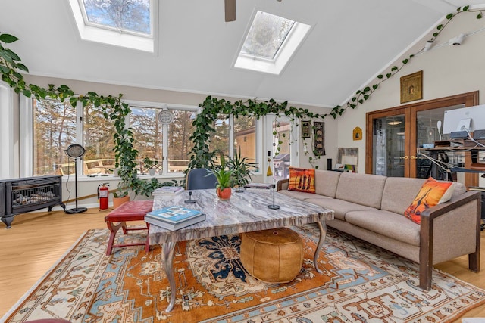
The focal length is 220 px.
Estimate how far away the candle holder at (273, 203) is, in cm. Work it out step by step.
Edge pixels: (271, 184), (276, 209)
Actual size ≈ 22.4 cm
Size in the image = sqrt((276 - 271)^2 + (209 - 184)^2) = 25 px
Distance = focal length * actual size / size in the image = 220 * 22.4 / 25 = 197.1 cm
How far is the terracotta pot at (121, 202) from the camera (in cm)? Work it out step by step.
Edge pixels: (112, 205), (129, 196)
Actual size ≈ 34.0 cm
Size in the image = sqrt((129 - 112)^2 + (205 - 196)^2) = 19 px
Distance = focal length * actual size / size in the image = 220 * 34.0 / 19 = 393.7 cm
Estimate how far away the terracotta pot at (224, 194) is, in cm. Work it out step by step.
Edge pixels: (216, 193), (231, 193)
Actual size ≈ 14.9 cm
Size in the image = 231 - 216 = 15 px
Distance = focal length * actual size / size in the image = 220 * 14.9 / 15 = 218.5 cm
